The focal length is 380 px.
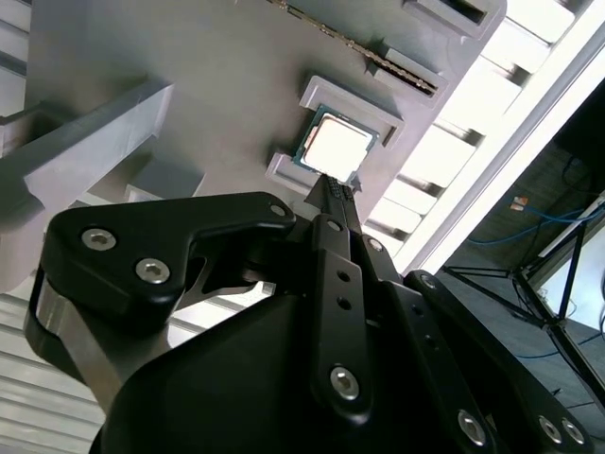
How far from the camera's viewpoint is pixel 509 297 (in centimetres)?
137.7

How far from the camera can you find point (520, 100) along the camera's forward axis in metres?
0.214

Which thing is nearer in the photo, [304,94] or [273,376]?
[273,376]

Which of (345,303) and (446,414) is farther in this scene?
(345,303)

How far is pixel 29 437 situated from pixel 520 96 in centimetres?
58.6

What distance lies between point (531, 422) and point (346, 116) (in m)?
0.164

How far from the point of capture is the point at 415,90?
183mm

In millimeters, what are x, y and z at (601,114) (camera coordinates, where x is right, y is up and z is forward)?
(827, 303, 1020)

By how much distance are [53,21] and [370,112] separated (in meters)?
0.174

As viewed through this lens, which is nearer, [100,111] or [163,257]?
[163,257]

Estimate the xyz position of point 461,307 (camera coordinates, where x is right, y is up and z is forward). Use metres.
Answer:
(0.048, -0.025, 0.112)

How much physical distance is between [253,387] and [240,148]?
0.182 meters

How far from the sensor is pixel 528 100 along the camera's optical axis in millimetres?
214

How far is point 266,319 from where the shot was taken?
3.13 inches

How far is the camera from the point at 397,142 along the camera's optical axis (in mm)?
221

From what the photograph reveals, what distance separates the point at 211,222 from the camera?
9.5cm

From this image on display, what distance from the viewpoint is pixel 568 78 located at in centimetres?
20.7

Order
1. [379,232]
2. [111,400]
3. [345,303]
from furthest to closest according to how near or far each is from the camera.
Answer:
[379,232] → [345,303] → [111,400]

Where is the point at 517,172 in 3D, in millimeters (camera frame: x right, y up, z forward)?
(138, 34, 238)

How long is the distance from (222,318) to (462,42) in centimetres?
26.0

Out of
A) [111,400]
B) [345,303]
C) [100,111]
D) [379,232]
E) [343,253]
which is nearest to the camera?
[111,400]

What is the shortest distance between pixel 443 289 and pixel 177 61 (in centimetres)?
17.8

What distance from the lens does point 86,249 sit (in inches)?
2.81
